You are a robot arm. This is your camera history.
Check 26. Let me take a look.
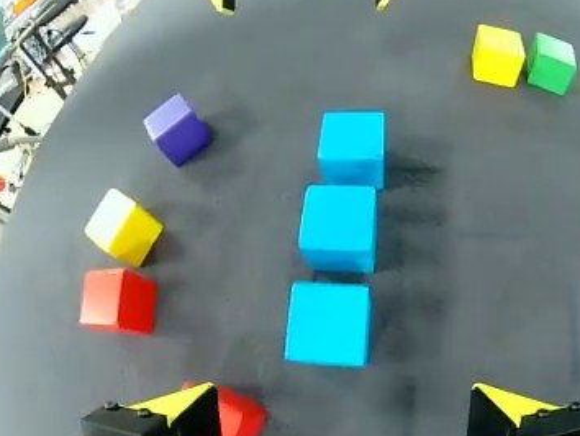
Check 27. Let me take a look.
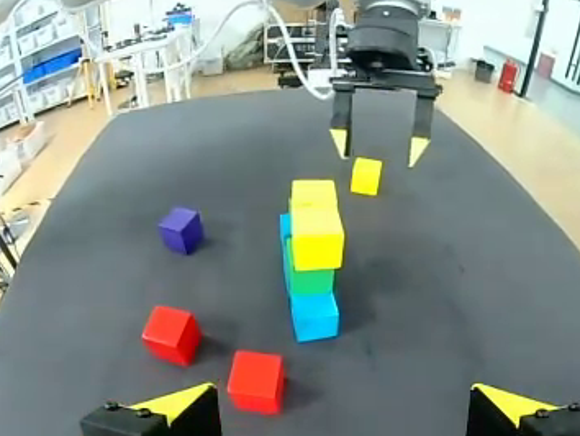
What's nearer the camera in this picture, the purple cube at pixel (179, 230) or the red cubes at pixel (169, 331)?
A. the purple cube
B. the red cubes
B. the red cubes
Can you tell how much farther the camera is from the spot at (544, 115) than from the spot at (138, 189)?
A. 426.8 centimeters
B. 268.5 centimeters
B. 268.5 centimeters
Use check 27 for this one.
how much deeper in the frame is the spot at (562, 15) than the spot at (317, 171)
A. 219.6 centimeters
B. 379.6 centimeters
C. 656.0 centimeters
A. 219.6 centimeters
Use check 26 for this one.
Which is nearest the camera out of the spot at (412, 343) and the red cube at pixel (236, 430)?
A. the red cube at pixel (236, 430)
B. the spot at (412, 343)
A. the red cube at pixel (236, 430)
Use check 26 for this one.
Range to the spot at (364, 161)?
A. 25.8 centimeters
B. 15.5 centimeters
B. 15.5 centimeters
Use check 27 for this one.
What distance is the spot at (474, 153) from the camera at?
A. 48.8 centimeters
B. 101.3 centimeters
A. 48.8 centimeters
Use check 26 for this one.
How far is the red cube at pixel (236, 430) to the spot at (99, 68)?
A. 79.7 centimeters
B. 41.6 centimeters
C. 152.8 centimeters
B. 41.6 centimeters
